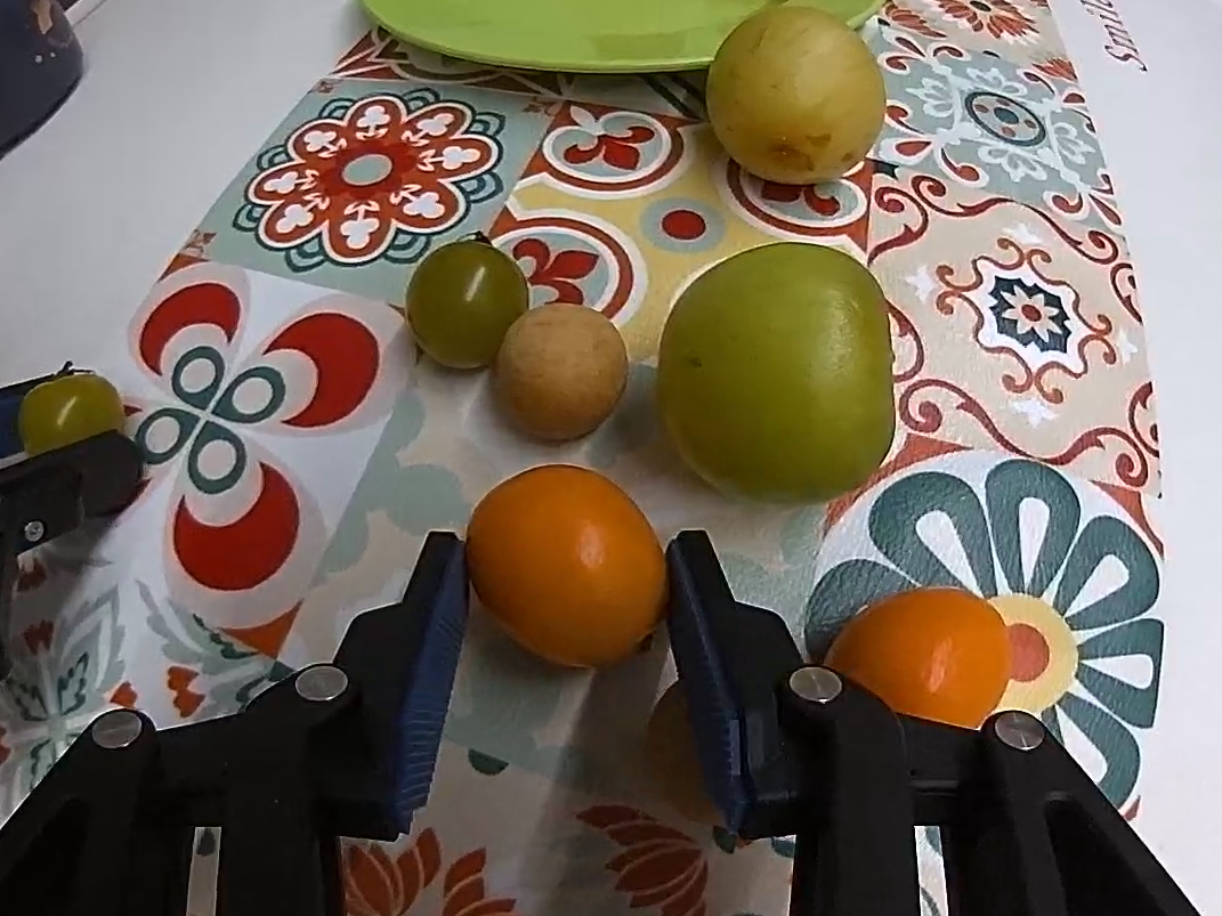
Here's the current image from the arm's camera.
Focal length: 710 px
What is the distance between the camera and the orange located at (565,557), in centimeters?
Approximately 10.7 cm.
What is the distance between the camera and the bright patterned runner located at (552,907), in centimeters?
Approximately 10.1 cm.
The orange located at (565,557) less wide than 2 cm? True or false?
False.
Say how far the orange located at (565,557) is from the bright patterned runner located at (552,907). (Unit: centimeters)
I get 7.0 cm.
